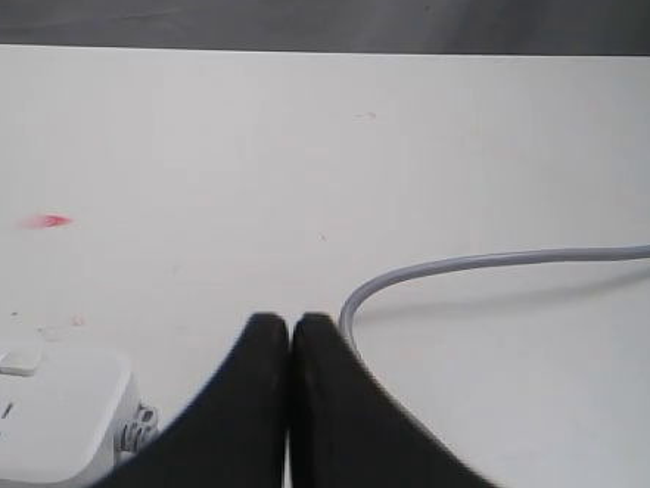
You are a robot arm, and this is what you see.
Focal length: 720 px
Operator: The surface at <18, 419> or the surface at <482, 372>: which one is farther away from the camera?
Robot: surface at <482, 372>
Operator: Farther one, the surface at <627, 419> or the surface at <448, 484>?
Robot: surface at <627, 419>
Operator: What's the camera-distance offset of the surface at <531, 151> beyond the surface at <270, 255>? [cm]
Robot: 10.7
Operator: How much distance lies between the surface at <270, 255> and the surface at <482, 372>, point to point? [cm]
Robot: 14.0
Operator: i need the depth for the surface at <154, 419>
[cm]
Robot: 31.6
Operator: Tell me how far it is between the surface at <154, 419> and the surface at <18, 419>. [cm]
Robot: 5.6
